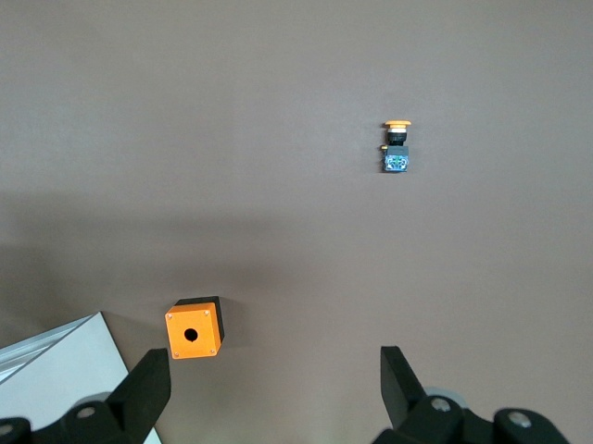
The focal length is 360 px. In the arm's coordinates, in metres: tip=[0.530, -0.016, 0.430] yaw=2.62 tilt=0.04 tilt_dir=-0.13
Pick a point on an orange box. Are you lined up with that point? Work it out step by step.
Orange box: pixel (195, 319)
Where the gripper would land: (300, 224)
Offset right in the picture ≈ -0.165 m
Offset up in the picture ≈ -0.140 m
Picture right, in the arm's axes = (cos(yaw), sin(yaw)) = (cos(2.62), sin(2.62)) = (-0.867, 0.498)
Picture up, in the arm's axes = (-sin(yaw), cos(yaw)) = (-0.498, -0.867)
Move = offset right × picture right + offset up × picture up = -0.165 × (-0.867, 0.498) + (-0.140) × (-0.498, -0.867) = (0.213, 0.039) m
New position = tip + move = (0.530, -0.016) + (0.213, 0.039) = (0.743, 0.023) m
Distance to move = √(0.213² + 0.039²) = 0.217 m
Lined up (within 0.02 m)? 0.217 ≥ 0.02, so no
